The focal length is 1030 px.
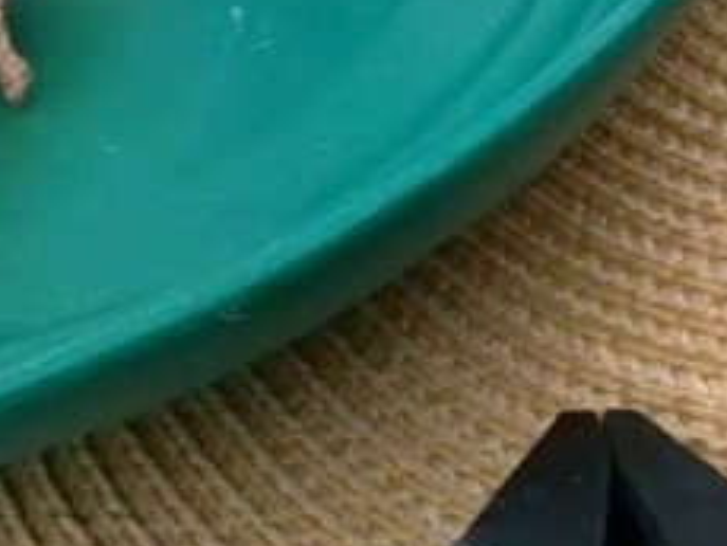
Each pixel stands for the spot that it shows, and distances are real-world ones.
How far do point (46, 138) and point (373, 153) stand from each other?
0.162 ft

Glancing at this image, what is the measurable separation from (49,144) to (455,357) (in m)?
0.070

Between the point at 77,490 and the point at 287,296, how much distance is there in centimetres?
4.6

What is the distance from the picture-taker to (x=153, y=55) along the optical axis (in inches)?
6.14

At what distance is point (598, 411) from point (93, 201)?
7.3 centimetres

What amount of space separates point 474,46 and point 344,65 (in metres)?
0.018

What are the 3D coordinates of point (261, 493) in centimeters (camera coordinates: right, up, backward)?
(-1.0, -2.2, -10.6)

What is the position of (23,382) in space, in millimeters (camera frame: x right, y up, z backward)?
(-26, -8, -83)

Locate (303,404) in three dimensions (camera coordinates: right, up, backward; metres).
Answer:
(-0.006, -0.014, -0.112)

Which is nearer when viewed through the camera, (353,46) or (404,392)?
(404,392)

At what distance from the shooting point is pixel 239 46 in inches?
5.81

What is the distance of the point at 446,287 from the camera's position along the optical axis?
0.116 m

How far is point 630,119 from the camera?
0.126m

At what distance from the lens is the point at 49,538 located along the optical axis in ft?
0.375

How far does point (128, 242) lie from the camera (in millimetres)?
133

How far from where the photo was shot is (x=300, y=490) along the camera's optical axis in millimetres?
105

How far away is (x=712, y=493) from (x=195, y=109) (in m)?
0.092

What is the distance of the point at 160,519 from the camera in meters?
0.112

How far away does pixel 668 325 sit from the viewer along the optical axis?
0.107 m
